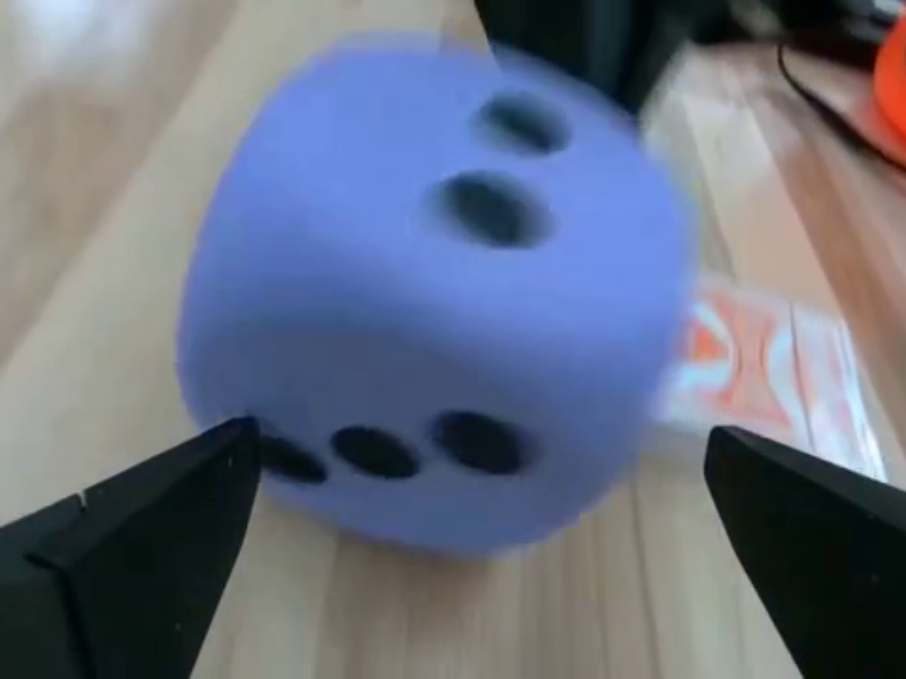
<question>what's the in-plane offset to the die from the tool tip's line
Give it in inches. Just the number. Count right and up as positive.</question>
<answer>(-0.4, 1.3)</answer>
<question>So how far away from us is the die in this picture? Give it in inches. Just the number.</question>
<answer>3.5</answer>
